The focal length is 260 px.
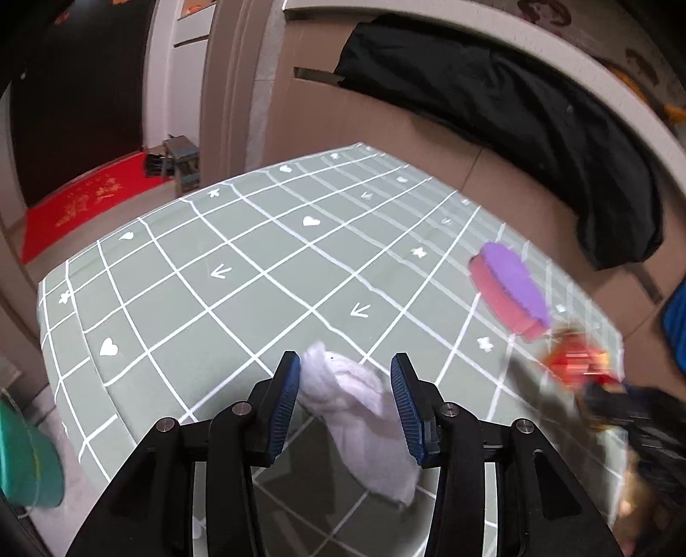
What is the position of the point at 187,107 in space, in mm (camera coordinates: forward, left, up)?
(1037, 898, 1043)

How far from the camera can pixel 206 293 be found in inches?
6.33

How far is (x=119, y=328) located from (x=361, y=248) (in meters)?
0.201

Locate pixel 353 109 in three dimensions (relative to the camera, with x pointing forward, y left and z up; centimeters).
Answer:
(42.3, -1.7, 34.7)

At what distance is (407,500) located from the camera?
0.103 meters

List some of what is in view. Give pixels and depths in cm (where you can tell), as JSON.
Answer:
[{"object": "green checked tablecloth", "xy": [240, 274], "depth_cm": 17.8}, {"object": "crumpled white tissue", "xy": [357, 411], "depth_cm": 12.4}, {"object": "green bin", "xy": [25, 463]}, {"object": "black coat", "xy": [514, 128], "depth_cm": 26.2}]

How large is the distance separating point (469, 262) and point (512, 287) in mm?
60

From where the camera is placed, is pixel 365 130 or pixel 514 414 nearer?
pixel 514 414

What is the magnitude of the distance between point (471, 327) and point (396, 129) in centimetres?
37.4

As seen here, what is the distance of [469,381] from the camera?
0.161m

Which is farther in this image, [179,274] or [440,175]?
[440,175]

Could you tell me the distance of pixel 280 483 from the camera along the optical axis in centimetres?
9.9

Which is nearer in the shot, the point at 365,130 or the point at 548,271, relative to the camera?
the point at 548,271

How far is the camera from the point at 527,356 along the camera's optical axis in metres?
0.188

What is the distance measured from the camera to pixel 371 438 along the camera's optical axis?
4.67 inches

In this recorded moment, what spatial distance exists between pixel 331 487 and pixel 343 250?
0.174 metres

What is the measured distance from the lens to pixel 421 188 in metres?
0.355

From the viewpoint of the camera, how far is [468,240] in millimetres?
289
